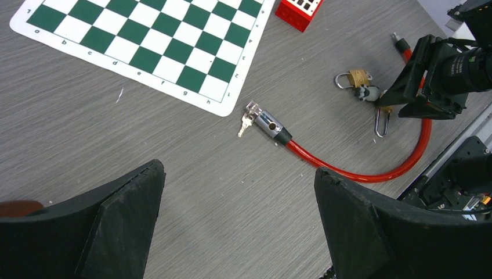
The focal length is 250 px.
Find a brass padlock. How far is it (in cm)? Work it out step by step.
Location: (359, 77)
Endpoints: (352, 69), (354, 88)
Apparent span = sqrt((354 - 352)**2 + (88 - 69)**2) = 19 px
True span ~ 3.4 cm
Distance = focal length * true span / apparent span = 250 * 3.4 / 19 = 44.7 cm
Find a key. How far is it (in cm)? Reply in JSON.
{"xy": [246, 119], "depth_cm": 39.2}
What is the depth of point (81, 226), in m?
0.072
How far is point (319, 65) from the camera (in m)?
0.461
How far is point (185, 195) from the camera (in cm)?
34.2
